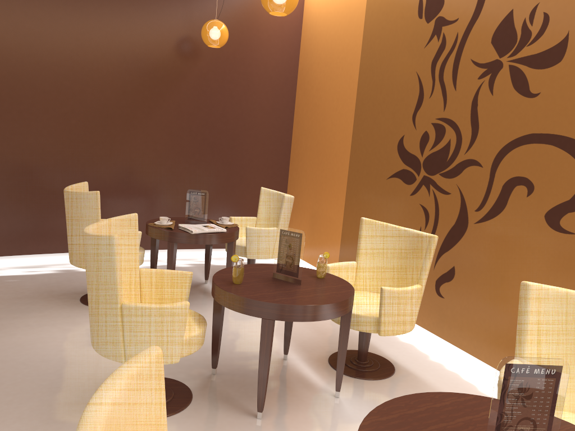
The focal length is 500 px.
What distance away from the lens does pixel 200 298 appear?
15.5ft

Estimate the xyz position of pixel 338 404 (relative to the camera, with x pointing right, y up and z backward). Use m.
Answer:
(0.31, -1.14, -2.99)

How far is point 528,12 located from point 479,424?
281cm

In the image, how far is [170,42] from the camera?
5766mm

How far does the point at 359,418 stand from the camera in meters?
2.85

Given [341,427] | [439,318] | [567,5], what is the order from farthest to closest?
[439,318] > [567,5] > [341,427]

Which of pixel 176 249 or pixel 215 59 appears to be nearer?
pixel 176 249

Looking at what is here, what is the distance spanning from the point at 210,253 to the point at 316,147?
6.14 ft

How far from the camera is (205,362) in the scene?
340 centimetres

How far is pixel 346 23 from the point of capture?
5439 millimetres

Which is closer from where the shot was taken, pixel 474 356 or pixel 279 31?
pixel 474 356

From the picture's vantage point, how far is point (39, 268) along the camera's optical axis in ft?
17.1

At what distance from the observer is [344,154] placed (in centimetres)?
540

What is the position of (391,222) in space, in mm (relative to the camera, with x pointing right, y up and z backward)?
(964, -65, -4607)

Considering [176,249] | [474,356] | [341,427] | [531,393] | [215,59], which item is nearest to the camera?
[531,393]

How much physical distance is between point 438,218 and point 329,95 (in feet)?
7.66

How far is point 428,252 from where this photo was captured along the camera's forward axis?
328 cm

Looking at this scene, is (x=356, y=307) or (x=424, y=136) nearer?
(x=356, y=307)

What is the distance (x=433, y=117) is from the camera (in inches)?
162

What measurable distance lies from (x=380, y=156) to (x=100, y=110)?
3106 millimetres

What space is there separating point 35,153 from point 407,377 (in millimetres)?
4275

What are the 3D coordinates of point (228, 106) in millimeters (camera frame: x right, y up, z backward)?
(-732, 1355, -6210)

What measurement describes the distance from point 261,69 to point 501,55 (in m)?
3.43
